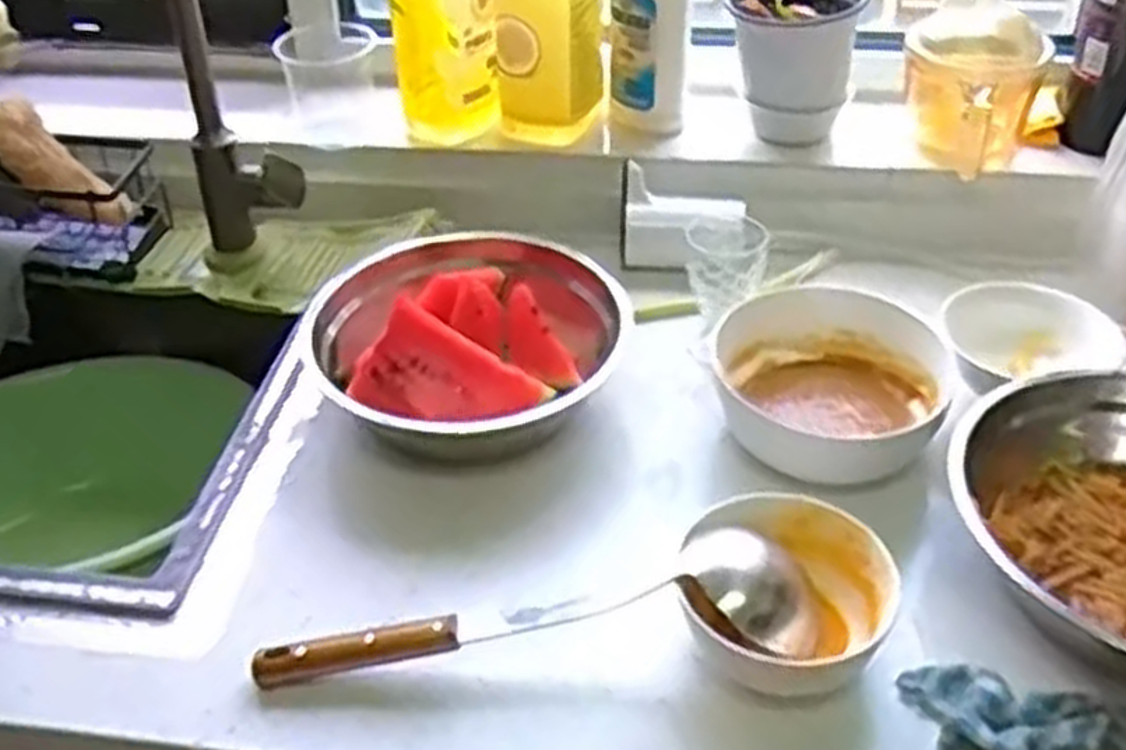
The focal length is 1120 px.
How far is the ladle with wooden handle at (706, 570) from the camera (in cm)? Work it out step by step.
Endpoints: (256, 652), (821, 623)
True span ≈ 34.9 cm
Span in pixels = sqrt((821 - 256)^2 + (652 - 623)^2) = 566 px
Depth = focal length * true span / span in pixels = 1120 * 34.9 / 566 = 69.1 cm
